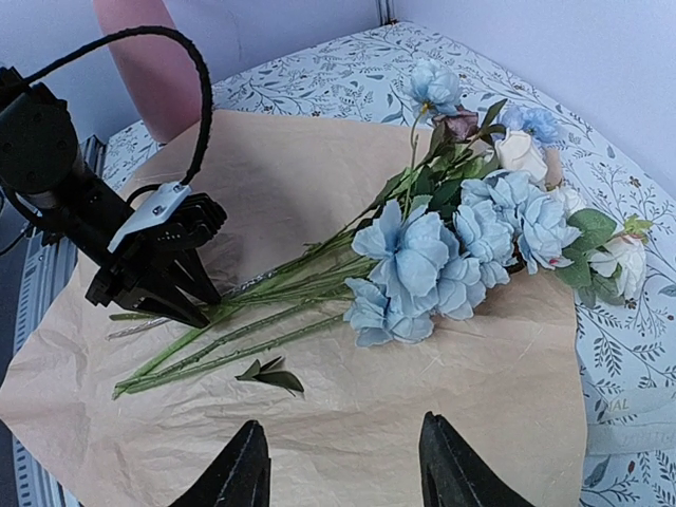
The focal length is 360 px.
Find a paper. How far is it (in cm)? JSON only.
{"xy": [292, 179], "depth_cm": 41.4}
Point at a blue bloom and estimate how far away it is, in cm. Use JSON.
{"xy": [409, 248], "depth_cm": 23.3}
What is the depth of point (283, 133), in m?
0.458
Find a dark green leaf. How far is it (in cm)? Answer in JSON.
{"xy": [493, 110], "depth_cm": 33.0}
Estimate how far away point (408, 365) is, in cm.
26.8
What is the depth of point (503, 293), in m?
0.290
